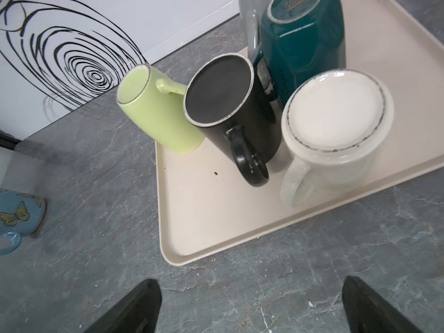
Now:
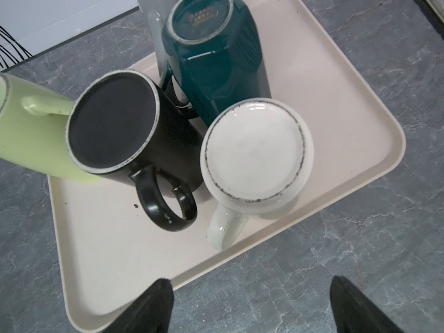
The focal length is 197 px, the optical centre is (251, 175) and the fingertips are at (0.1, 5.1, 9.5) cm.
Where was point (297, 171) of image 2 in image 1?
[376, 126]
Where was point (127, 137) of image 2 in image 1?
[227, 101]
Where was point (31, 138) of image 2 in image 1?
[157, 108]
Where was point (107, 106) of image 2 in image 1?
[213, 80]
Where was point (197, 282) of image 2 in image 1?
[262, 242]
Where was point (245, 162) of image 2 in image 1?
[323, 119]
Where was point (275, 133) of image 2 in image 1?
[354, 92]
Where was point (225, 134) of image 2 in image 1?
[306, 95]
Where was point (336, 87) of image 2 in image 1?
[421, 67]
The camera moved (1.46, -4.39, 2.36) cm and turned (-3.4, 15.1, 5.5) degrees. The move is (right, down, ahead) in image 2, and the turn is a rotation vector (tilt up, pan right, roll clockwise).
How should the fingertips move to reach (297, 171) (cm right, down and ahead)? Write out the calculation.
Match in image 1: (376, 126)
Lens distortion: small
Without the rotation = (376, 126) rotated by (3.4, -15.1, -5.5) degrees = (309, 111)
Disparity in y = 111 - 171 = -60 px
Pixels from centre = 111 - 175 = -64 px
Depth = (focal length * move down - pixels from centre * move ahead) / disparity = (197 * (-4.39) - (-64) * 2.36) / (-60) = (-864.83 - (-151.04)) / (-60) = -713.79 / (-60) = 11.9 cm
Right of the camera = (x - centre x) * depth / focal length = (297 - 251) * 11.9 / 197 = 2.8 cm
Down from the camera = (y - centre y) * depth / focal length = (171 - 175) * 11.9 / 197 = -0.2 cm
Offset = (right, down, depth) - fingertips = (2.8, -0.2, 11.9) - (0.1, 5.1, 9.5) = (2.7, -5.3, 2.4) cm
Would closing now pinch that exact spot? no
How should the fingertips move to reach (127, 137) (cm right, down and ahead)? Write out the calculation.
Match in image 1: (227, 101)
Lens distortion: small
Without the rotation = (227, 101) rotated by (3.4, -15.1, -5.5) degrees = (161, 87)
Disparity in y = 87 - 137 = -50 px
Pixels from centre = 87 - 175 = -88 px
Depth = (focal length * move down - pixels from centre * move ahead) / disparity = (197 * (-4.39) - (-88) * 2.36) / (-50) = (-864.83 - (-207.68)) / (-50) = -657.15 / (-50) = 13.1 cm
Right of the camera = (x - centre x) * depth / focal length = (127 - 251) * 13.1 / 197 = -8.2 cm
Down from the camera = (y - centre y) * depth / focal length = (137 - 175) * 13.1 / 197 = -2.5 cm
Offset = (right, down, depth) - fingertips = (-8.2, -2.5, 13.1) - (0.1, 5.1, 9.5) = (-8.3, -7.6, 3.6) cm
Would closing now pinch that exact spot? no
